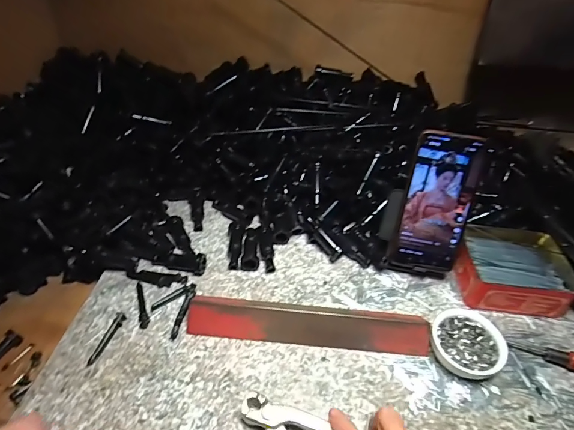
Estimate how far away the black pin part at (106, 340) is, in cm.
38.9
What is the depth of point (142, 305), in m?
0.421
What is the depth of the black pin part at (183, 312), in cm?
42.0
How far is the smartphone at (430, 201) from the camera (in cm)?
44.1
